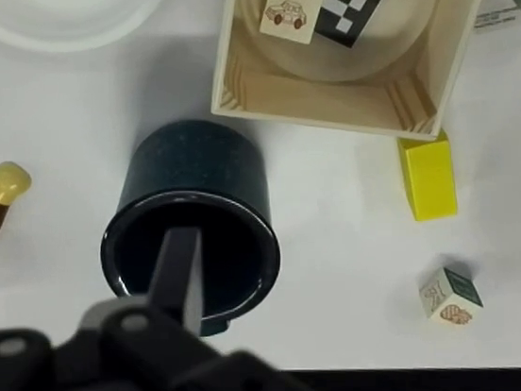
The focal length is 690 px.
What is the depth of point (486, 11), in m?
0.424
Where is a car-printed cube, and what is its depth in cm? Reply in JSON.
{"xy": [293, 8], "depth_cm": 38.2}
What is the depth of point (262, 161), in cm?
47.8
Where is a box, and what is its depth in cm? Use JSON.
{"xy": [302, 90], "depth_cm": 42.3}
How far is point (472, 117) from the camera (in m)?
0.465
